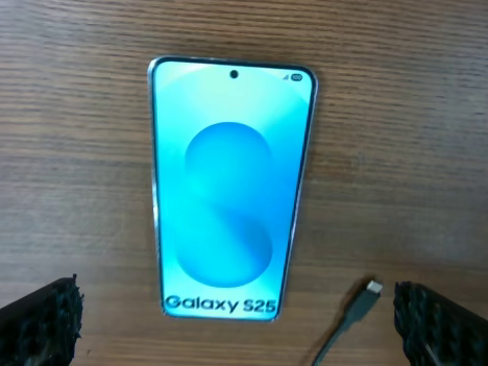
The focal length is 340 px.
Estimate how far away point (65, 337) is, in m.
0.088
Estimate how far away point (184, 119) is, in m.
0.148
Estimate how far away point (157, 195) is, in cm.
16.5
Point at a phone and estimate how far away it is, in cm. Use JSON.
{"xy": [234, 105], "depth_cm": 14.5}
